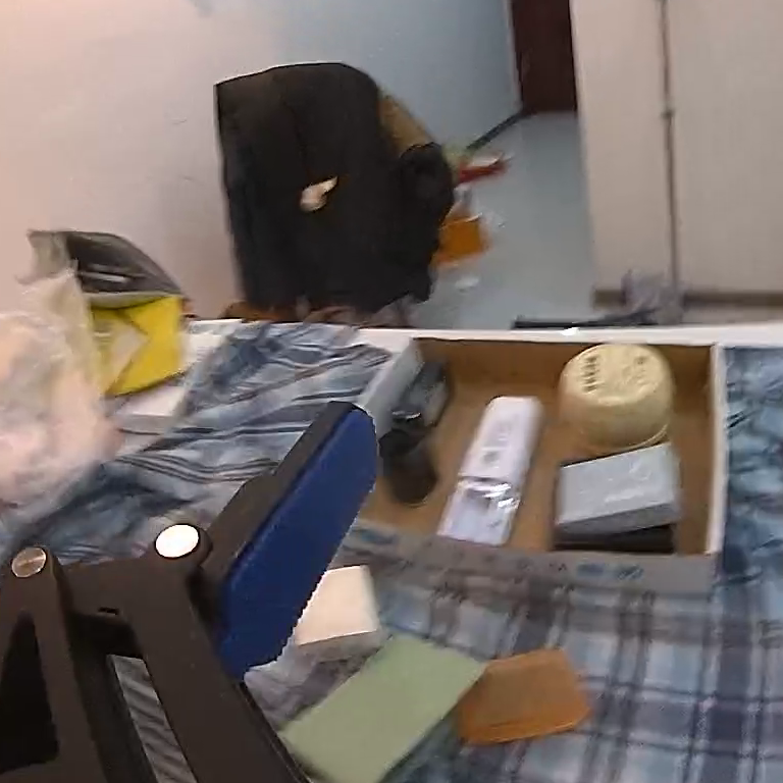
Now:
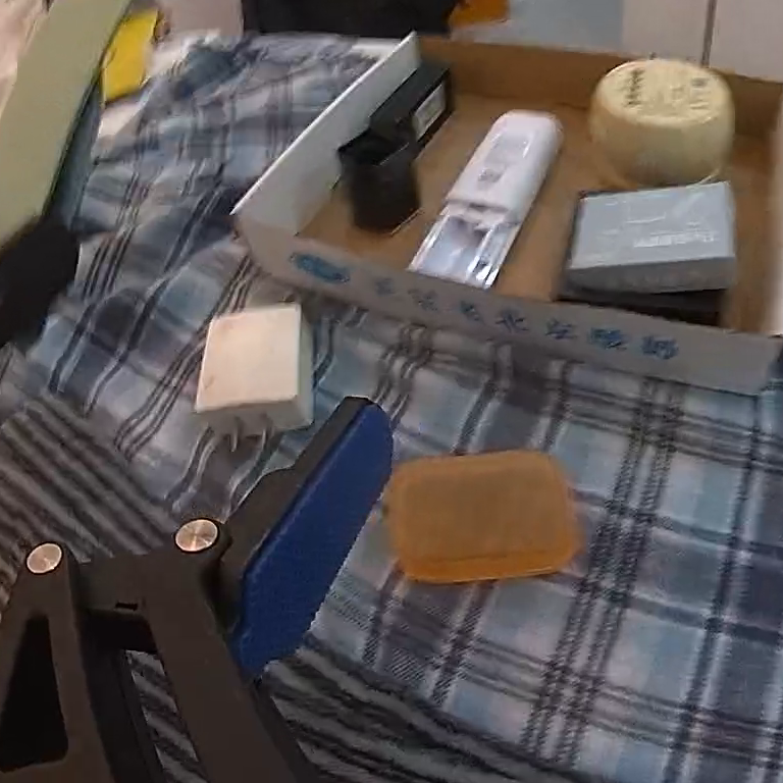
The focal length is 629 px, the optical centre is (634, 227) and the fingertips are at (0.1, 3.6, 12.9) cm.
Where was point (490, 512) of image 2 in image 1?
[523, 694]
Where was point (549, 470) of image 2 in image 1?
[561, 663]
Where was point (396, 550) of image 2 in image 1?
[459, 725]
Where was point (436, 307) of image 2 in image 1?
[466, 559]
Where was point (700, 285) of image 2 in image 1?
[656, 523]
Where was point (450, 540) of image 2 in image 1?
[496, 715]
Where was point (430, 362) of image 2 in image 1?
[467, 597]
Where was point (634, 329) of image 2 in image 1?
[610, 562]
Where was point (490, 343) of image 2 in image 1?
[510, 581]
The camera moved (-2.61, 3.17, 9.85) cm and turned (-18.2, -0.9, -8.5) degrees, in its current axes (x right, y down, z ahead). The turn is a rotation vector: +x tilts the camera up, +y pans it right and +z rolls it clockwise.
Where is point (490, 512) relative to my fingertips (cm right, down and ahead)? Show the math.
Match in image 1: (523, 694)
Lens distortion: too large to triangulate
Depth by eye ≈ 18.2 cm
Right of the camera ≈ -4.6 cm
Down from the camera ≈ 9.1 cm
From the fingertips = (right, down, depth) − fingertips = (-4.6, 9.1, 18.2) − (0.1, 3.6, 12.9) = (-4.7, 5.5, 5.3) cm
Between the fingers? no
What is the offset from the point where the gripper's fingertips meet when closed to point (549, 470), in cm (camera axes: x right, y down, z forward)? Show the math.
Match in image 1: (561, 663)
Lens distortion: too large to triangulate
Depth by eye ≈ 19.3 cm
Right of the camera ≈ -2.8 cm
Down from the camera ≈ 7.9 cm
From the fingertips = (right, down, depth) − fingertips = (-2.8, 7.9, 19.3) − (0.1, 3.6, 12.9) = (-2.9, 4.3, 6.4) cm
Between the fingers? no
